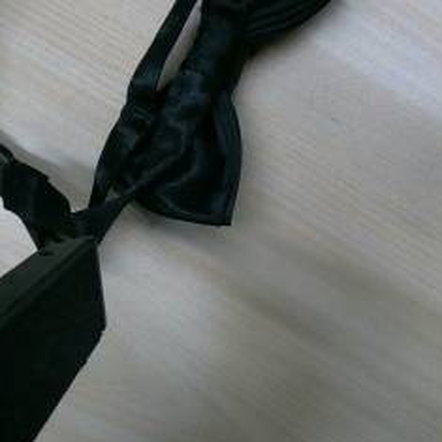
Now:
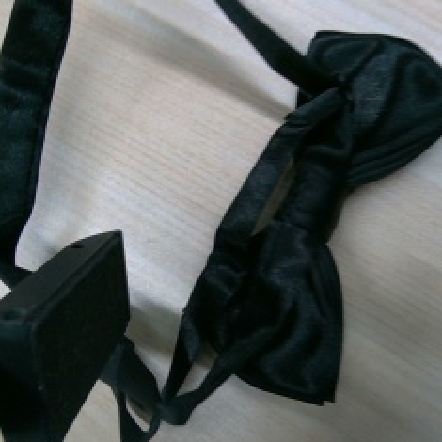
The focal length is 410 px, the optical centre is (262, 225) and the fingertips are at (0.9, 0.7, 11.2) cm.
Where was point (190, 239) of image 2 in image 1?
[105, 98]
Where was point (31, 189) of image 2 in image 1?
out of view
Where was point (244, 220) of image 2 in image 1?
[152, 70]
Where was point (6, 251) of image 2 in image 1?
out of view
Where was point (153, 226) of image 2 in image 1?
[69, 85]
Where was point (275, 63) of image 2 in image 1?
out of view
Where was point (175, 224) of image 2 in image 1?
[91, 84]
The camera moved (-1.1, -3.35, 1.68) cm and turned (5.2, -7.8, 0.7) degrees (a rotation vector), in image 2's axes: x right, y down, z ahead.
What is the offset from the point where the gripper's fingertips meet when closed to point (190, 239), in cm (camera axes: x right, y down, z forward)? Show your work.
Match in image 1: (105, 98)
Lens distortion: small
Without the rotation = (105, 98) rotated by (-5.2, 7.8, -0.7) degrees = (168, 144)
Disparity in y = 144 − 239 = -95 px
Pixels from centre = 144 − 225 = -81 px
Depth = (focal length × move down − pixels from centre × move ahead) ÷ disparity = (410 × (-3.35) − (-81) × 1.68) ÷ (-95) = (-1373.5 − (-136.08)) ÷ (-95) = -1237.42 ÷ (-95) = 13.0 cm
Right of the camera = (x − centre x) × depth ÷ focal length = (190 − 262) × 13.0 ÷ 410 = -2.3 cm
Down from the camera = (y − centre y) × depth ÷ focal length = (239 − 225) × 13.0 ÷ 410 = 0.4 cm
Offset = (right, down, depth) − fingertips = (-2.3, 0.4, 13.0) − (0.9, 0.7, 11.2) = (-3.2, -0.3, 1.8) cm
Between the fingers? no
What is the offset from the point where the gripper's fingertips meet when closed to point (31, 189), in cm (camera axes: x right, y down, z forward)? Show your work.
Match in image 1: out of view, so can't triangulate
Depth by eye ≈ 11.9 cm
Right of the camera = (x − centre x) × depth ÷ focal length = (31 − 262) × 11.9 ÷ 410 = -6.7 cm
Down from the camera = (y − centre y) × depth ÷ focal length = (189 − 225) × 11.9 ÷ 410 = -1.0 cm
Offset = (right, down, depth) − fingertips = (-6.7, -1.0, 11.9) − (0.9, 0.7, 11.2) = (-7.6, -1.7, 0.7) cm
Between the fingers? no
